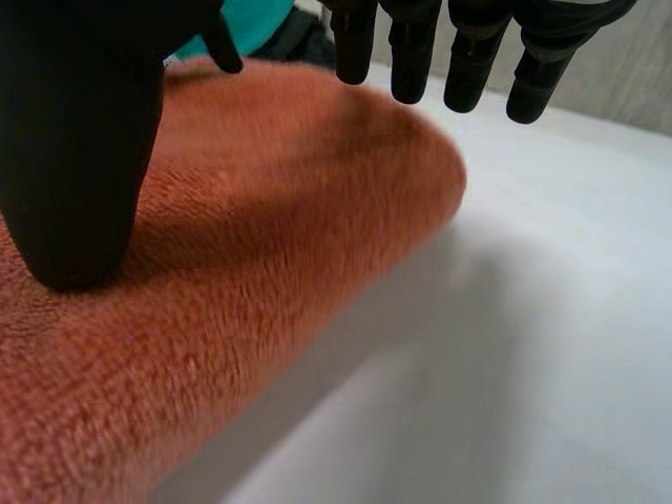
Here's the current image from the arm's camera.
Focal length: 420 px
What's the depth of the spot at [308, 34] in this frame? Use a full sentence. The photo places the spot at [308, 34] at a depth of 48.1 cm.
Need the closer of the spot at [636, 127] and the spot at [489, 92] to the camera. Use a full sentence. Comparing how far the spot at [636, 127] and the spot at [489, 92] are from the camera, the nearer is the spot at [636, 127].
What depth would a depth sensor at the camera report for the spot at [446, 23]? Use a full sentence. Relative to the camera, the spot at [446, 23] sits at a depth of 66.4 cm.
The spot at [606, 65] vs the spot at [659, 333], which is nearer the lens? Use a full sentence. Of the spot at [606, 65] and the spot at [659, 333], the lower depth value goes to the spot at [659, 333].
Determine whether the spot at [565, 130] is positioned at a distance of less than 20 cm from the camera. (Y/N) N
